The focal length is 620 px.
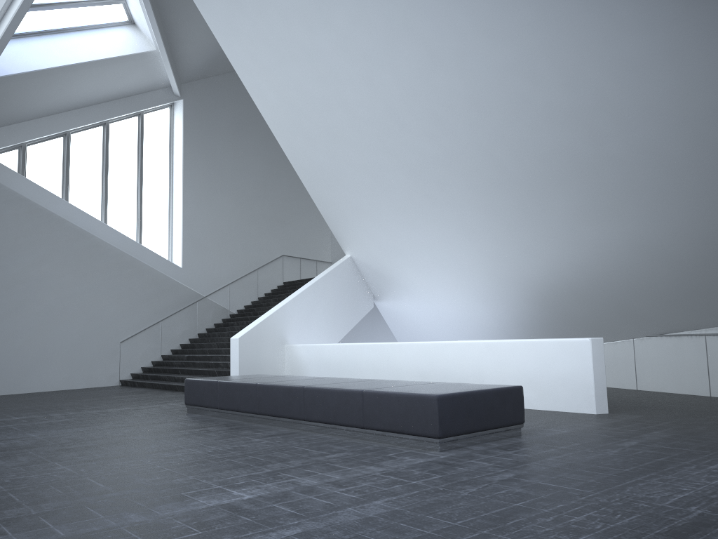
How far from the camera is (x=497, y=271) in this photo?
14.2 metres

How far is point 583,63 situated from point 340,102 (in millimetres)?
5576

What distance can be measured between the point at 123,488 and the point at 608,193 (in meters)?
8.36

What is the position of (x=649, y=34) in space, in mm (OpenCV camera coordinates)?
(3527, -2855, 7546)

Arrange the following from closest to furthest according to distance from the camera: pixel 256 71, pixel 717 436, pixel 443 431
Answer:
pixel 443 431
pixel 717 436
pixel 256 71

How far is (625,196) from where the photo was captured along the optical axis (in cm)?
991

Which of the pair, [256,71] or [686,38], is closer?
[686,38]

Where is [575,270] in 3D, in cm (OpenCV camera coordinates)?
(427, 2, 1229)

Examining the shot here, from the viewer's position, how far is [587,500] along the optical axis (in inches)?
168

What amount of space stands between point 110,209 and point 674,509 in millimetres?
18547

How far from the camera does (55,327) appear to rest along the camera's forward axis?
1696 centimetres

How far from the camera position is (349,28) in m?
10.8

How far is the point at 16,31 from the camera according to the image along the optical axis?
50.1 ft

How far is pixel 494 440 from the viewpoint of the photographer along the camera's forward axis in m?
6.85

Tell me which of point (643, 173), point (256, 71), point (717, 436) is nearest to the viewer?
point (717, 436)

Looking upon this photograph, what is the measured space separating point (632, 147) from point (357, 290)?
36.4 ft

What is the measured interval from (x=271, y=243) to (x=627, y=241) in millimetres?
16180

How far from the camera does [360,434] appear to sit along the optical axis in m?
7.18

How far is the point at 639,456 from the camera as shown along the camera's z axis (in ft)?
18.9

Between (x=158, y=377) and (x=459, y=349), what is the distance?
9.79m

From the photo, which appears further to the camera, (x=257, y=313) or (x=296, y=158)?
(x=257, y=313)

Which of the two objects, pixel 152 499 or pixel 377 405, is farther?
pixel 377 405

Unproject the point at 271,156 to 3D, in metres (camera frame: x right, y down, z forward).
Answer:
(-3.53, -4.58, 25.16)
